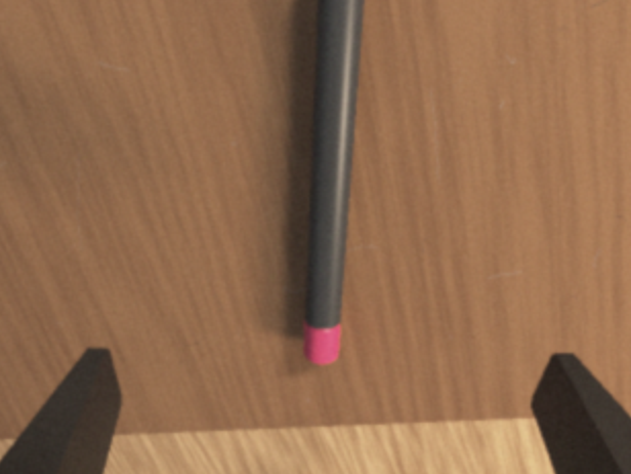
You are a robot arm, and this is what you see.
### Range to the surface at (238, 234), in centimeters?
Around 19.1 centimeters

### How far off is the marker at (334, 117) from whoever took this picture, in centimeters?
Around 15.6 centimeters

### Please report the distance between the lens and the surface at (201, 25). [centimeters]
Around 16.5 centimeters

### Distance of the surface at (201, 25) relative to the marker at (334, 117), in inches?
Around 1.9 inches

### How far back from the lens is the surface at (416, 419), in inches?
Around 8.2 inches

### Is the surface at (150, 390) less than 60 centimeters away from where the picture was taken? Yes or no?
Yes

